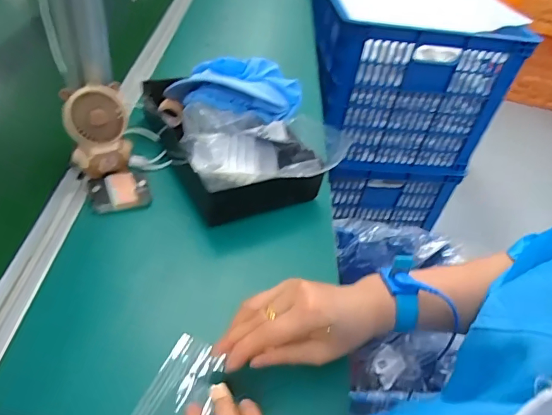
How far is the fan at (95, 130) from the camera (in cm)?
52.4
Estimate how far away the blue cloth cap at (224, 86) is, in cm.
60.8
